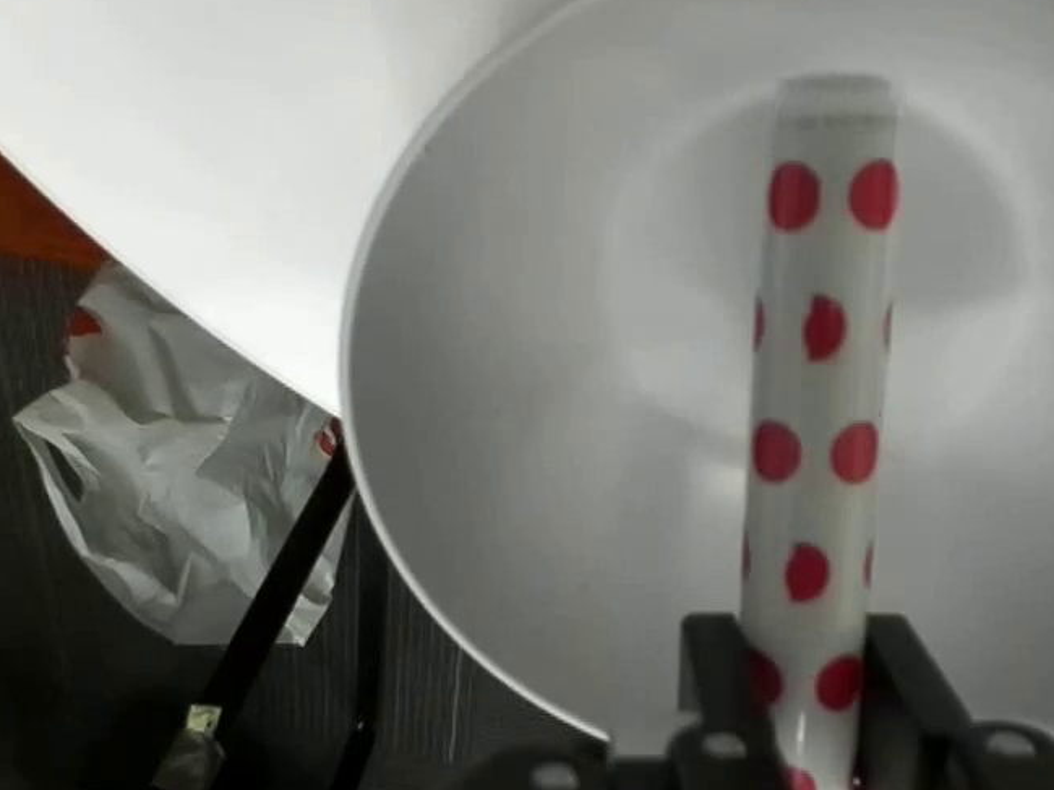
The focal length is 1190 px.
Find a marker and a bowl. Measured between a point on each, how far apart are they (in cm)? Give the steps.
Marker: pixel (814, 396), depth ~ 15.1 cm
Bowl: pixel (503, 380), depth ~ 25.1 cm
Offset in the image plane ~ 4.9 cm
Depth offset = 25.1 - 15.1 = 10.0 cm
Distance = sqrt(offset in the image plane**2 + depth offset**2) = sqrt(4.9**2 + 10.0**2) = 11.1 cm
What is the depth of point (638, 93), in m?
0.222
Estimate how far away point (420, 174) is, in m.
0.194
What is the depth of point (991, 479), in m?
0.258
